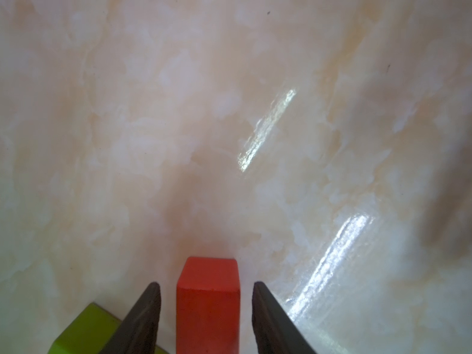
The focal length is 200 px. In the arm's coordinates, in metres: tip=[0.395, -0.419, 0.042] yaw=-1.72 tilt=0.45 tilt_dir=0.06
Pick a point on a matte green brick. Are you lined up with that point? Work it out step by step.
Matte green brick: pixel (81, 335)
Spot straight below the gripper: (208, 291)
Offset right in the image ≈ -0.069 m
Offset up in the image ≈ -0.029 m
Image right, in the arm's axes = (cos(yaw), sin(yaw)) = (cos(-1.72), sin(-1.72)) = (-0.149, -0.989)
Image up, in the arm's axes = (-sin(yaw), cos(yaw)) = (0.989, -0.149)
Move = offset right * image right + offset up * image up = -0.069 * (-0.149, -0.989) + (-0.029) * (0.989, -0.149) = (-0.018, 0.073) m
New position = tip + move = (0.395, -0.419) + (-0.018, 0.073) = (0.377, -0.346) m
Length of the move = sqrt((-0.018)^2 + 0.073^2) = 0.075 m
Lined up (within 0.02 m)? 0.075 >= 0.02, so no
